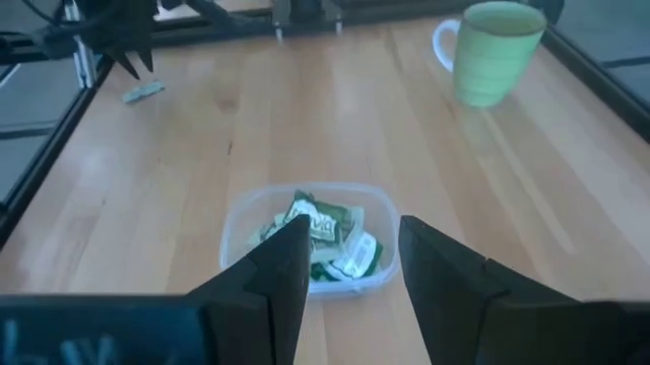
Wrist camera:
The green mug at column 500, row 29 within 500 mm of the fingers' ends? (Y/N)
Y

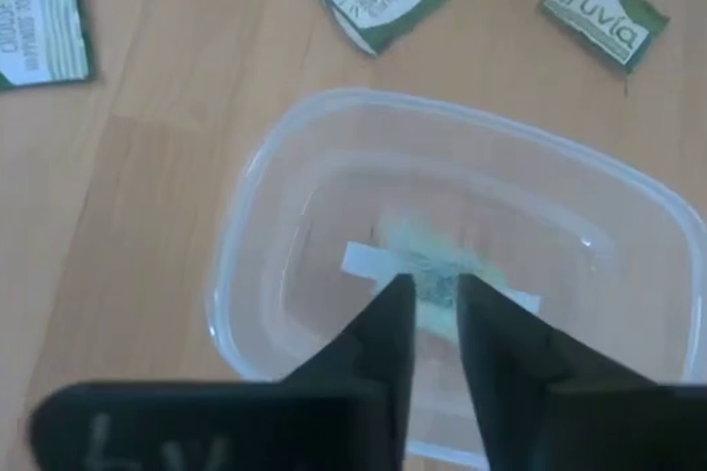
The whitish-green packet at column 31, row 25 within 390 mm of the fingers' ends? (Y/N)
Y

